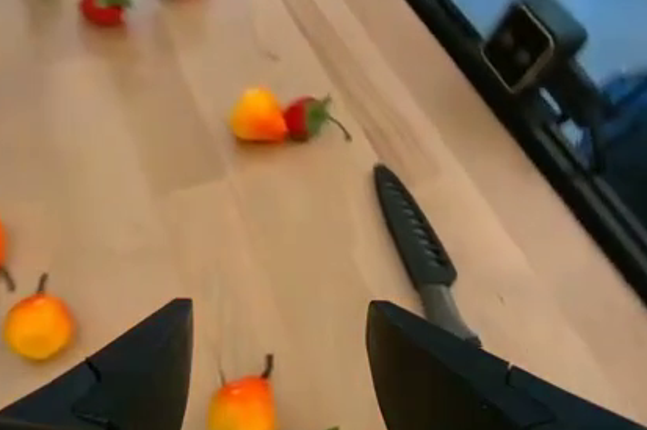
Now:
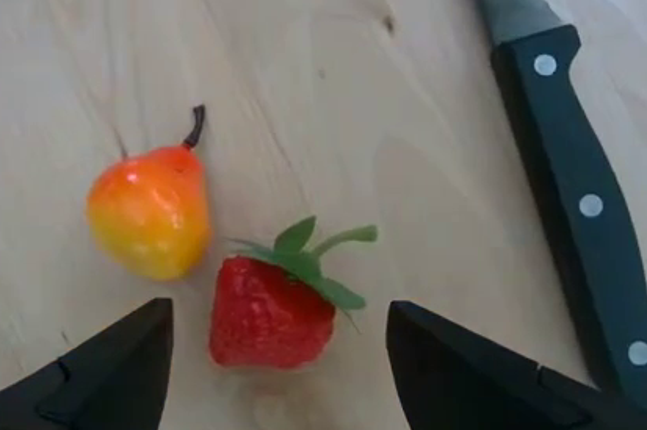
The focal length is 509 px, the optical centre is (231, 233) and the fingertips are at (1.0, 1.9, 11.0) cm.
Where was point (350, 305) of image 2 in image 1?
out of view
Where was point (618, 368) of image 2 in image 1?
out of view
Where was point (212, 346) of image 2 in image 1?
out of view
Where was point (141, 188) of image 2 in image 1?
[239, 399]
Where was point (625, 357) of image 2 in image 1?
out of view
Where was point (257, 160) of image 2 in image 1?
[300, 390]
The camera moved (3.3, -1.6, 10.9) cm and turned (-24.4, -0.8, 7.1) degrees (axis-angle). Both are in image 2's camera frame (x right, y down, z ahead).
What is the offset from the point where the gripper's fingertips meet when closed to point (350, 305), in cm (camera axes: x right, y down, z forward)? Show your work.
Same point in image 1: out of view, so can't triangulate
Depth by eye ~ 13.0 cm
Right of the camera = (x - centre x) * depth / focal length = (350 - 231) * 13.0 / 509 = 3.0 cm
Down from the camera = (y - centre y) * depth / focal length = (305 - 233) * 13.0 / 509 = 1.8 cm
From the fingertips = (right, down, depth) - fingertips = (3.0, 1.8, 13.0) - (1.0, 1.9, 11.0) = (2.0, -0.1, 2.0) cm
Between the fingers? no
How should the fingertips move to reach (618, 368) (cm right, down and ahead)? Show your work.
Same point in image 1: out of view, so can't triangulate
Depth by eye ~ 12.8 cm
Right of the camera ~ 9.9 cm
Down from the camera ~ 3.4 cm
From the fingertips = (right, down, depth) - fingertips = (9.9, 3.4, 12.8) - (1.0, 1.9, 11.0) = (8.9, 1.5, 1.8) cm
Between the fingers? no
